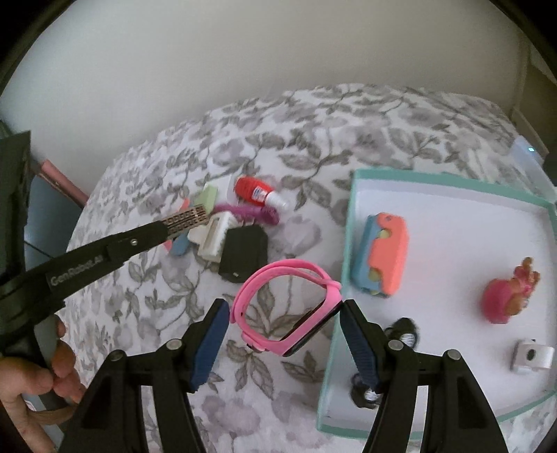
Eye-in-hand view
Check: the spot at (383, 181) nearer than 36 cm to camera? yes
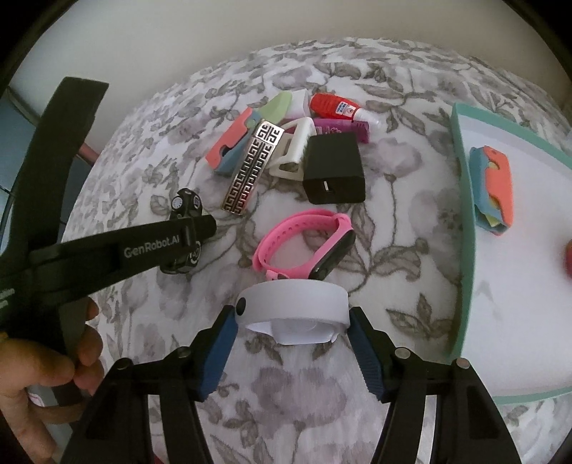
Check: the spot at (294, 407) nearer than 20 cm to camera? yes
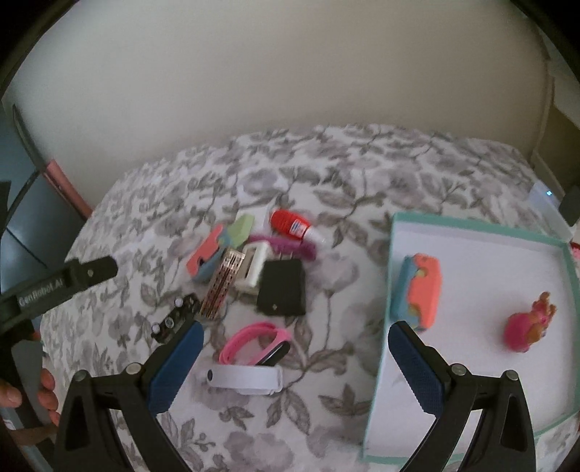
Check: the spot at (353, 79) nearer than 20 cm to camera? no
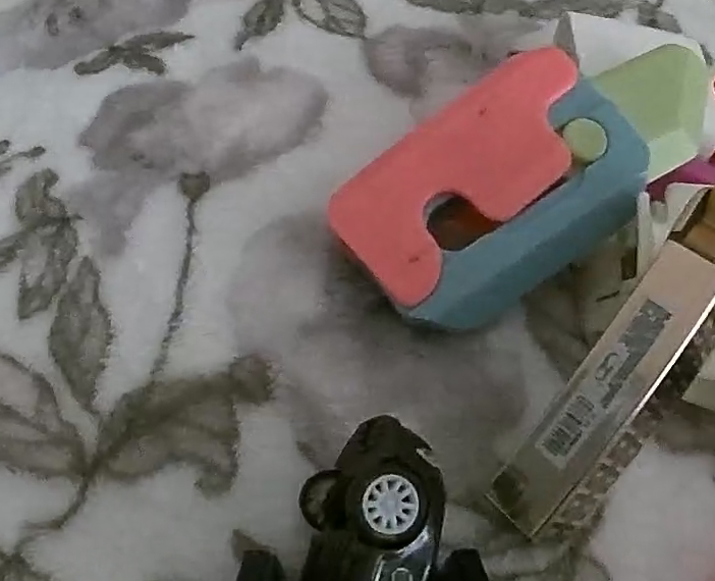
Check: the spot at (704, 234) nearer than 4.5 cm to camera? no
